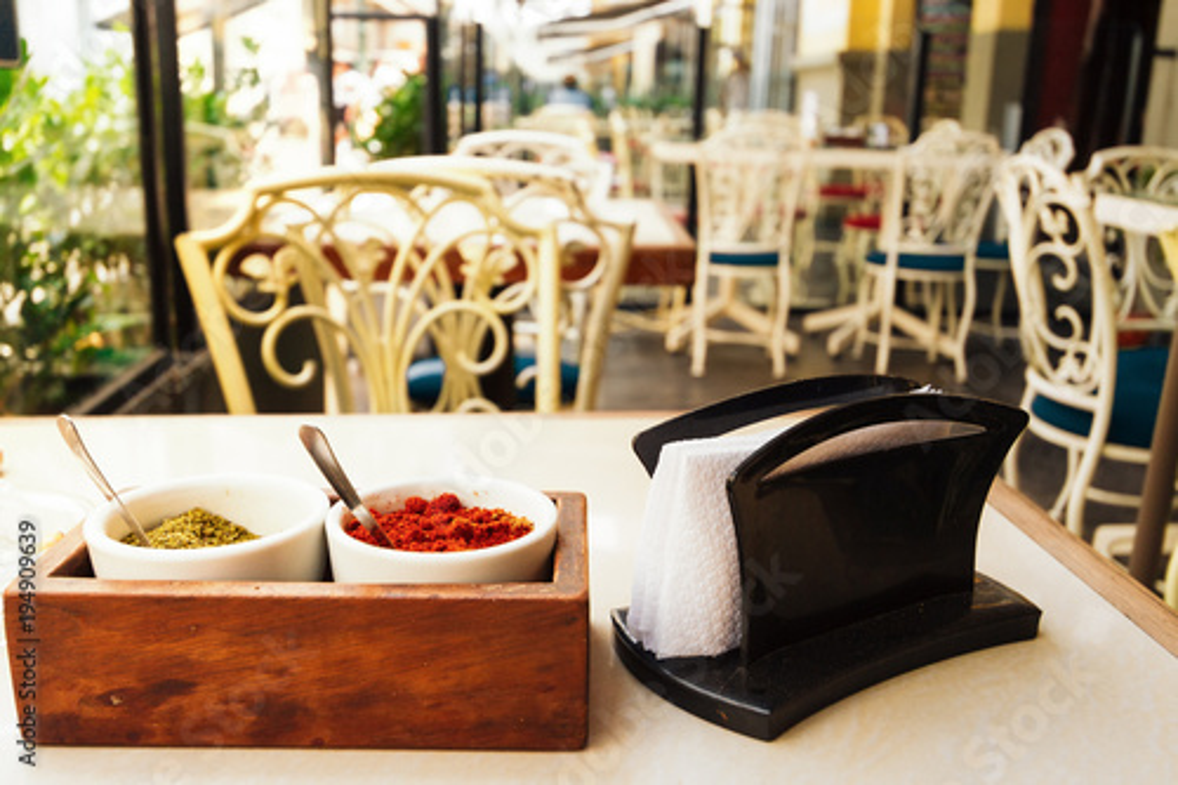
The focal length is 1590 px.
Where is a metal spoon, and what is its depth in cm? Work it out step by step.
Location: (97, 475)
Endpoints: (57, 418), (149, 545)
Size in pixels = sqrt((149 - 57)^2 + (545 - 418)^2) = 157 px
Actual size: about 6.2 cm
Distance from the camera = focal length * actual size / size in pixels = 1590 * 6.2 / 157 = 62.8 cm
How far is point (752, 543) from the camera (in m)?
0.60
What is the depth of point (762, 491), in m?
0.59
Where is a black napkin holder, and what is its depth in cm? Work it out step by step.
Location: (844, 550)
Endpoints: (707, 720), (967, 399)
Size in pixels = sqrt((967 - 707)^2 + (720 - 399)^2) = 413 px
Actual size: about 16.1 cm
Distance from the camera = focal length * actual size / size in pixels = 1590 * 16.1 / 413 = 62.0 cm
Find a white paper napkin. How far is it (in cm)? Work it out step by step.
Location: (691, 550)
Endpoints: (677, 656), (705, 439)
Size in pixels = sqrt((705 - 677)^2 + (656 - 439)^2) = 219 px
Actual size: about 8.4 cm
Distance from the camera = focal length * actual size / size in pixels = 1590 * 8.4 / 219 = 61.0 cm
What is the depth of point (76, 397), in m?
1.55
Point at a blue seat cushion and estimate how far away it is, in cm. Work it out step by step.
Location: (526, 394)
Endpoints: (408, 380), (576, 380)
Size in pixels = 576 - 408 = 168 px
Actual size: about 18.7 cm
Distance from the camera = focal length * actual size / size in pixels = 1590 * 18.7 / 168 = 177.0 cm
